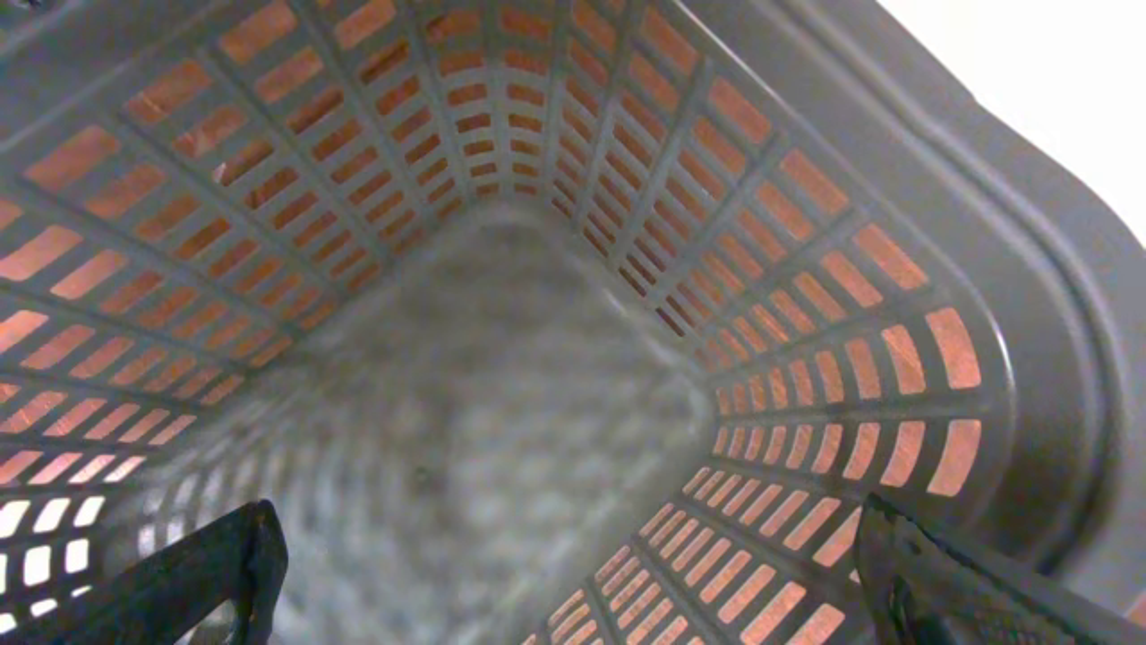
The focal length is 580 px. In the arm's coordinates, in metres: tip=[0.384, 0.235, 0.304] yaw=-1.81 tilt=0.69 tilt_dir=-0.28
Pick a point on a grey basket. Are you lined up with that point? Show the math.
Grey basket: pixel (706, 289)
Where the gripper would land if it went straight down: (555, 478)
Offset right in the picture ≈ 0.076 m
Offset up in the picture ≈ 0.099 m
Picture right, in the arm's axes = (cos(yaw), sin(yaw)) = (cos(-1.81), sin(-1.81)) = (-0.237, -0.972)
Picture up, in the arm's axes = (-sin(yaw), cos(yaw)) = (0.972, -0.237)
Move = offset right × picture right + offset up × picture up = 0.076 × (-0.237, -0.972) + 0.099 × (0.972, -0.237) = (0.078, -0.097) m
New position = tip + move = (0.384, 0.235) + (0.078, -0.097) = (0.462, 0.138) m
Length of the move = √(0.078² + (-0.097)²) = 0.124 m
Lined up (within 0.02 m)? 0.124 ≥ 0.02, so no
